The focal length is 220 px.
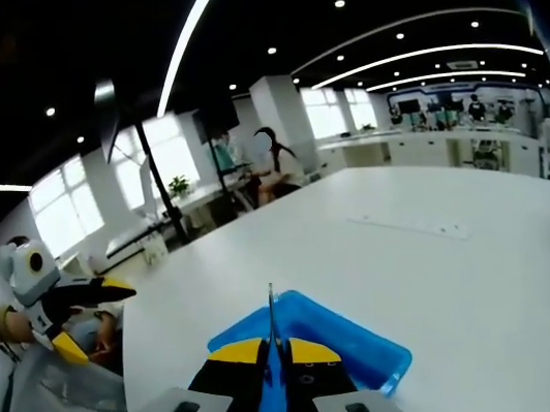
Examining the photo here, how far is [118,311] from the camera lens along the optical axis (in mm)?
656

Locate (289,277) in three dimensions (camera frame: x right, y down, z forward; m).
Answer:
(0.026, 0.123, 0.363)

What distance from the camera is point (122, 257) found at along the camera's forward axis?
341.8 cm

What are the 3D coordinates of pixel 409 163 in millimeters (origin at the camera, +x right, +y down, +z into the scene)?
(1588, -550, 2209)

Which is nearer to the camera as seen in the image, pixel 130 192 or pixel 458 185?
pixel 458 185

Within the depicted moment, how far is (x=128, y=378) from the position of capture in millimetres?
192

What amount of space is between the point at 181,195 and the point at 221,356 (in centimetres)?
313.8

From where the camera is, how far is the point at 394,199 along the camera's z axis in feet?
1.793

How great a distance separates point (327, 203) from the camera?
0.679 m

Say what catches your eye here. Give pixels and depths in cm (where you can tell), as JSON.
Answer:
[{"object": "blue container", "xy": [352, 346], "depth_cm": 16.8}, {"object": "tweezers", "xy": [274, 327]}]

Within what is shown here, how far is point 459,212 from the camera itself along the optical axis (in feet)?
1.207

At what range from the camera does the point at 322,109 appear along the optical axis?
5189 millimetres

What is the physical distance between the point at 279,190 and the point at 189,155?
8.974 ft

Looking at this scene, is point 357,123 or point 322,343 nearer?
point 322,343

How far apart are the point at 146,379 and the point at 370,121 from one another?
688.5 centimetres

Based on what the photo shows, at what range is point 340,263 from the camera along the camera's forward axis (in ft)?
1.164

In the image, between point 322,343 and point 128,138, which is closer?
point 322,343

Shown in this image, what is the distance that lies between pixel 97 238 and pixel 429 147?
5.342m
